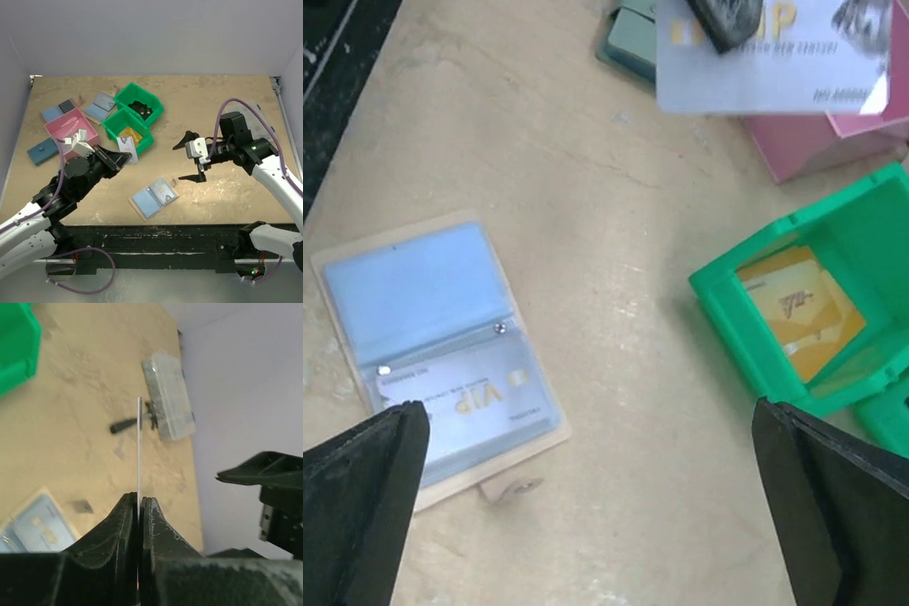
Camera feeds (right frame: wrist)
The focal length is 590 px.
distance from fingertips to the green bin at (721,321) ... 0.261 m
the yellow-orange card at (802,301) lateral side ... right
